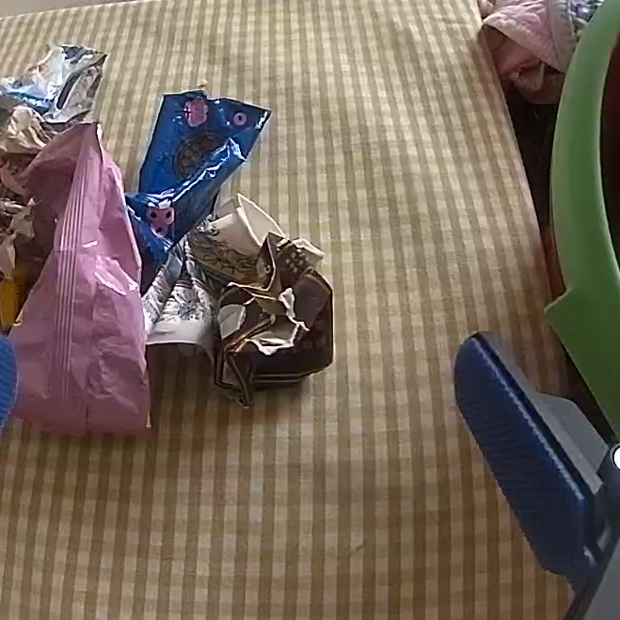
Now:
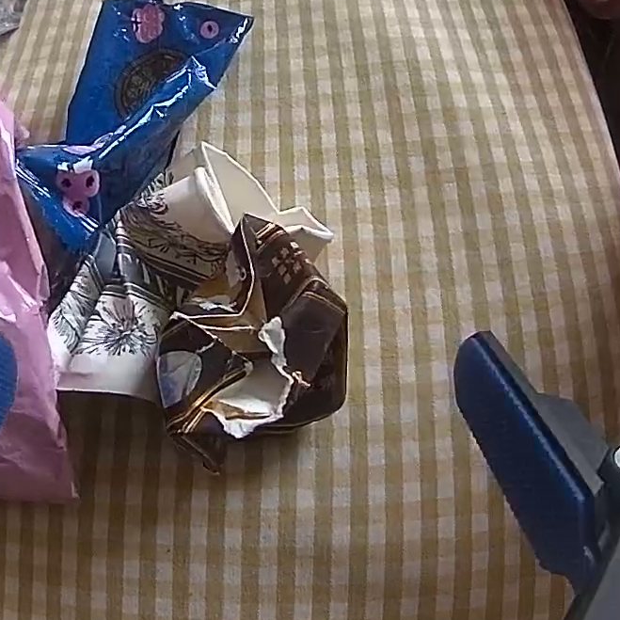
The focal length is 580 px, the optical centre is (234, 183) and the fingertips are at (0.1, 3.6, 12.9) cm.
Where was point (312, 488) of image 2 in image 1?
[311, 422]
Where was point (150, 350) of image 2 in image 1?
[208, 318]
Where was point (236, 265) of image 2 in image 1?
[263, 265]
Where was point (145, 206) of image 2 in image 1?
[203, 231]
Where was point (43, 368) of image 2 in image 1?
[139, 327]
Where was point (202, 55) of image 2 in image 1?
[236, 137]
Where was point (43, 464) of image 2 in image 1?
[132, 398]
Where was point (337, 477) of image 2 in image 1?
[328, 415]
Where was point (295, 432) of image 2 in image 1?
[299, 382]
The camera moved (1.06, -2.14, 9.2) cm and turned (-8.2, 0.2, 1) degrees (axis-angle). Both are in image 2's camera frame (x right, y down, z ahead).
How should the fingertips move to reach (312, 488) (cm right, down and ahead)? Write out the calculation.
In image 1: (311, 422)
Lens distortion: large, but it mostly cancels out here
Corrected for the turn = (311, 422) rotated by (8.2, -0.2, -1) degrees = (309, 328)
Shift in y = 328 - 488 = -160 px
Pixels from centre = 328 - 183 = 145 px
Depth = (focal length · move down - pixels from centre · move ahead) / shift = (580 · (-2.14) - 145 · 9.2) / (-160) = (-1241.2 - 1334) / (-160) = -2575.2 / (-160) = 16.1 cm
Right of the camera ≈ 2.4 cm
Down from the camera ≈ 9.5 cm
From the fingertips = (right, down, depth) - fingertips = (2.4, 9.5, 16.1) - (0.1, 3.6, 12.9) = (2.3, 5.9, 3.2) cm
Is that point where the fingertips would close? no
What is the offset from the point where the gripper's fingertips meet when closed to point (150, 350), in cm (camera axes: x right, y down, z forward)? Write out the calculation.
In image 1: (208, 318)
Lens distortion: small
Corrected for the turn = (208, 318) rotated by (8.2, -0.2, -1) degrees = (208, 233)
Shift in y = 233 - 350 = -117 px
Pixels from centre = 233 - 183 = 50 px
Depth = (focal length · move down - pixels from centre · move ahead) / shift = (580 · (-2.14) - 50 · 9.2) / (-117) = (-1241.2 - 460) / (-117) = -1701.2 / (-117) = 14.5 cm
Right of the camera ≈ -2.2 cm
Down from the camera ≈ 4.3 cm
From the fingertips = (right, down, depth) - fingertips = (-2.2, 4.3, 14.5) - (0.1, 3.6, 12.9) = (-2.3, 0.7, 1.6) cm
Is that point where the fingertips would close? maybe
